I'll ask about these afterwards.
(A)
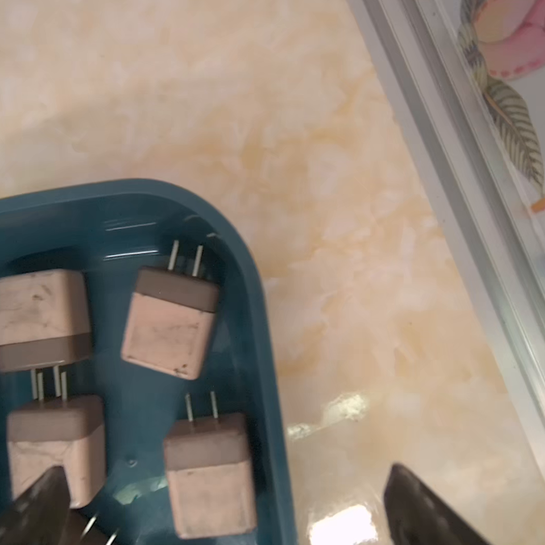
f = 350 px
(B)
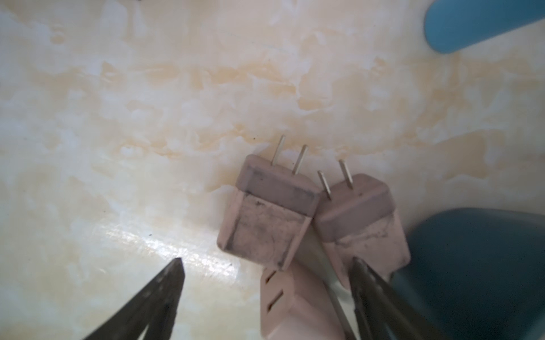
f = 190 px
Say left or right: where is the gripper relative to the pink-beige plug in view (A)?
right

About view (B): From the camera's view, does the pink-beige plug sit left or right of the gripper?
right

